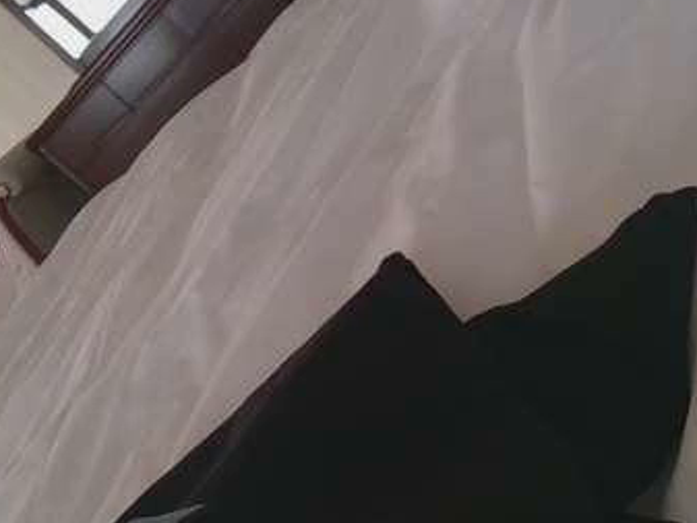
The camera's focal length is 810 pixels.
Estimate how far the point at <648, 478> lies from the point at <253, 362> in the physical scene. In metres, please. 0.257 m
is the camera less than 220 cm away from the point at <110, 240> yep
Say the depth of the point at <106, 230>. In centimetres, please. 125.8 cm
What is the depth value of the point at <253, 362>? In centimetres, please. 41.7 cm
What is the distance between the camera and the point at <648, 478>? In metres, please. 0.190 m
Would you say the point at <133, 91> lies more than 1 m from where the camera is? yep
